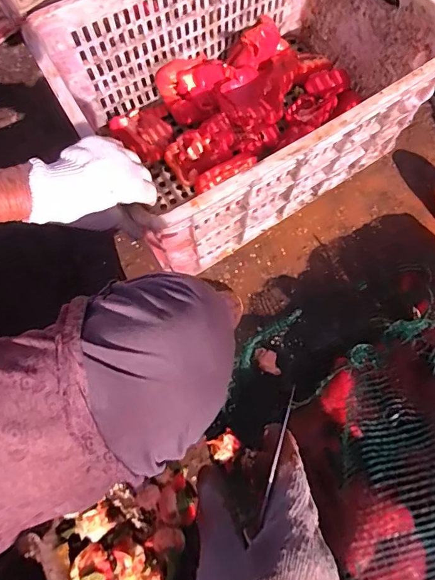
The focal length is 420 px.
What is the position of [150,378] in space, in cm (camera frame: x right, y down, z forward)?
(-3.7, 4.4, 26.1)

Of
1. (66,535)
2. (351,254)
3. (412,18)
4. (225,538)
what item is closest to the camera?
(225,538)

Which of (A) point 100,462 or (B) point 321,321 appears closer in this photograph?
(A) point 100,462

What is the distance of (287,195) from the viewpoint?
0.625 m

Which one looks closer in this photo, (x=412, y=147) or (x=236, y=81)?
(x=236, y=81)

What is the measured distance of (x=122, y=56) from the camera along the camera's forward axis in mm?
619

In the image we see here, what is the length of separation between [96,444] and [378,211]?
0.645 metres

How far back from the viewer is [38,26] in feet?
1.619

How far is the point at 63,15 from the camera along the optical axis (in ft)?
1.639

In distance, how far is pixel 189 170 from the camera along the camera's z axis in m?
0.723

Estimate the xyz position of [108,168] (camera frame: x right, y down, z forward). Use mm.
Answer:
(-105, -122, 396)

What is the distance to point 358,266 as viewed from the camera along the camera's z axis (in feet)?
2.376

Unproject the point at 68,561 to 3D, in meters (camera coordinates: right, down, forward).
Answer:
(-0.188, 0.329, 0.656)

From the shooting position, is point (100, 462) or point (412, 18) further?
point (412, 18)

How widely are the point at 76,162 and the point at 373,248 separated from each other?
53.3 cm

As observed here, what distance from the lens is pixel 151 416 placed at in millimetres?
264

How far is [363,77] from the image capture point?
69.5 centimetres

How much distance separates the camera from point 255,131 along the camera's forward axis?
712mm

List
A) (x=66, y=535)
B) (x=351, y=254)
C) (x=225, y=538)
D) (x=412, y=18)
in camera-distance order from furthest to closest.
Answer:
1. (x=351, y=254)
2. (x=66, y=535)
3. (x=412, y=18)
4. (x=225, y=538)

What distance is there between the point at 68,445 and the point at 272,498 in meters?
0.124

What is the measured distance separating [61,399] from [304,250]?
0.546 metres

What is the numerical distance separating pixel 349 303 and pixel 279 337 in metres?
0.128

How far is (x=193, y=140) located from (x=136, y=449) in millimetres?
536
